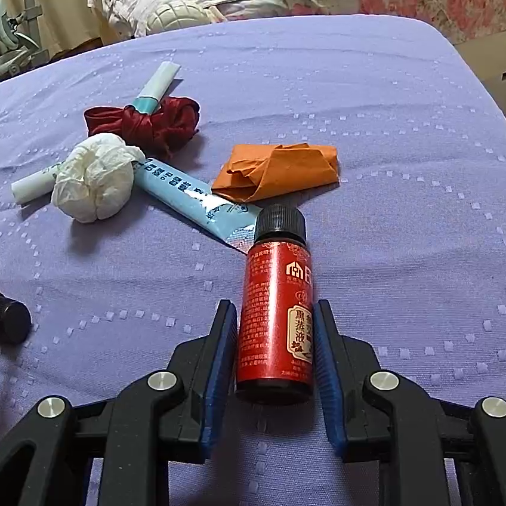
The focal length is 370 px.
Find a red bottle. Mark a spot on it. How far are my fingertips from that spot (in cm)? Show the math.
Where the fingertips would meet: at (278, 322), depth ≈ 12.9 cm
Red bottle: at (275, 338), depth ≈ 10.1 cm
Forward = object depth - fingertip depth = 10.1 - 12.9 = -2.8 cm
Right of the fingertips ≈ -0.1 cm
Down from the fingertips ≈ -0.3 cm
Straight-line distance = √(forward² + right² + down²) = √((-2.8)² + (-0.1)² + (-0.3)²) = 2.8 cm
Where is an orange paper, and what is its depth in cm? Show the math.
Position in the image: (255, 170)
Edge pixels: (219, 173), (337, 171)
Size in the image = √((337 - 219)² + (173 - 171)²) = 118 px
Real size ≈ 5.4 cm
Depth = focal length × real size / size in the image = 370 × 5.4 / 118 = 16.9 cm
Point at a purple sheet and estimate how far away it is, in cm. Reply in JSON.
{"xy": [444, 259], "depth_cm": 13.2}
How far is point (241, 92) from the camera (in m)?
0.238
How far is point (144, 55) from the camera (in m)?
0.319
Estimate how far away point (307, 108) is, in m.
0.214
